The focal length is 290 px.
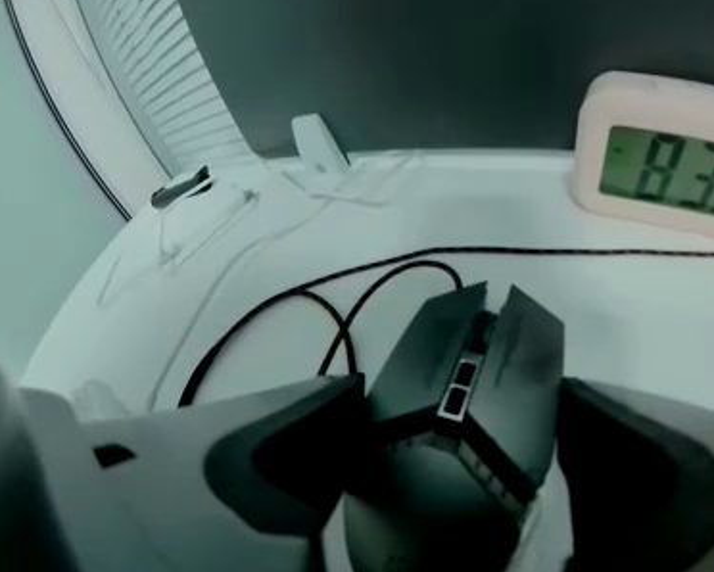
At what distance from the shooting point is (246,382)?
0.533 feet

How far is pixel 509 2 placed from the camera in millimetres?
95

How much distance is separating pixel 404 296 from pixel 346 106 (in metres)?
0.162

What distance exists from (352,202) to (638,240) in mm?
198

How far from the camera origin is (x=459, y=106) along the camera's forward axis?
16.3 centimetres

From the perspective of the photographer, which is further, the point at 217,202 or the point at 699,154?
the point at 217,202

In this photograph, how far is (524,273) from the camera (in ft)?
0.420

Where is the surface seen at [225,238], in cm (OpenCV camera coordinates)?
(-12.1, -3.9, 27.0)

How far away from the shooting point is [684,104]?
55 mm

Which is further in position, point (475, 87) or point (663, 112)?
point (475, 87)

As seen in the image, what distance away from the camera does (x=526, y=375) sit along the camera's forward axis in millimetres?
91

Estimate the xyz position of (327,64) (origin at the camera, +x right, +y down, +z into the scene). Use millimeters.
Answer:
(-33, -161, 186)

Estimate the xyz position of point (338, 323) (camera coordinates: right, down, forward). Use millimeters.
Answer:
(-10, 19, 158)

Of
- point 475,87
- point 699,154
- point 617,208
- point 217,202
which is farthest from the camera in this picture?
point 217,202

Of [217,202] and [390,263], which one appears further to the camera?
[217,202]

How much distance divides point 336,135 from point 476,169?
5.01 inches

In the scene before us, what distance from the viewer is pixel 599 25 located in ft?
0.249

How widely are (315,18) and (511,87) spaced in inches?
5.74

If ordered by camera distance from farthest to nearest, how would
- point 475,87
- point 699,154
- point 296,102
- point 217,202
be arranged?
point 217,202 → point 296,102 → point 475,87 → point 699,154

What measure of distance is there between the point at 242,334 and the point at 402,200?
0.136 metres

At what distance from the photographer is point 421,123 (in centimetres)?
19.0

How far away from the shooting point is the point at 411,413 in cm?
9.5

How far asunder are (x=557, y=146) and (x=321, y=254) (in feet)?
0.585
